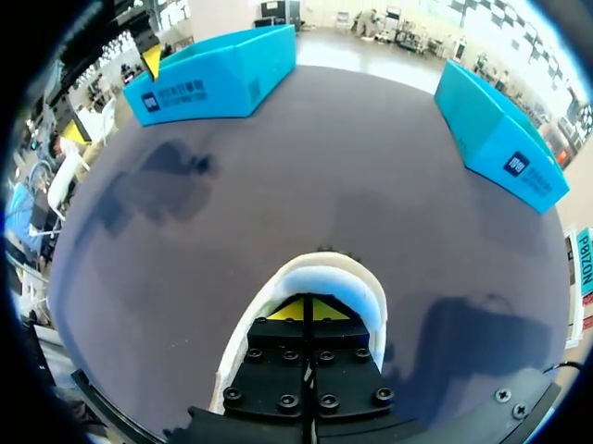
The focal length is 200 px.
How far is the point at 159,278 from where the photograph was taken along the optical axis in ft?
0.586

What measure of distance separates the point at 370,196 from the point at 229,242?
0.566 feet

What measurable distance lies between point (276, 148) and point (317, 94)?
18.8 centimetres

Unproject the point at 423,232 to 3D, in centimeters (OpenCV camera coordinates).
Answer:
(13.9, 0.6, 20.9)

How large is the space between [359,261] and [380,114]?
0.290 m

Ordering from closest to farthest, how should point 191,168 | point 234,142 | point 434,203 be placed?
1. point 434,203
2. point 191,168
3. point 234,142

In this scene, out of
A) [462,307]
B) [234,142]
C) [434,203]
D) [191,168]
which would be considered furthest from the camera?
[234,142]

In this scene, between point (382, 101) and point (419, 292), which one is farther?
point (382, 101)

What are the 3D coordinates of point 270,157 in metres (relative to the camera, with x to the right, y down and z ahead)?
(-0.054, -0.096, 0.253)

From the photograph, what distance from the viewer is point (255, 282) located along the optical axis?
183mm

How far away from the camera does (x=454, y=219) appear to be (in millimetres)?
217

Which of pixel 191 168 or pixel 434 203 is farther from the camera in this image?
pixel 191 168

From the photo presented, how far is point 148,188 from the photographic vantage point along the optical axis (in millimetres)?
236

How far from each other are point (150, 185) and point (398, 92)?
57.9 cm

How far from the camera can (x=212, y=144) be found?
10.59 inches

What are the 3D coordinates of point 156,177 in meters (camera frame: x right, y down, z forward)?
(-0.258, -0.085, 0.245)

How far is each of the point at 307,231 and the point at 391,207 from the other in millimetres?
107

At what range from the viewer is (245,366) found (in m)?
0.056

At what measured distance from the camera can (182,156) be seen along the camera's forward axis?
261 mm

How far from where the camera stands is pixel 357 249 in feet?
0.656

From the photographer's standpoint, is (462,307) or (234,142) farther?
(234,142)

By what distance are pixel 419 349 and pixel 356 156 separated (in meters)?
0.255

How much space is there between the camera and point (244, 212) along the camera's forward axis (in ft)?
0.711
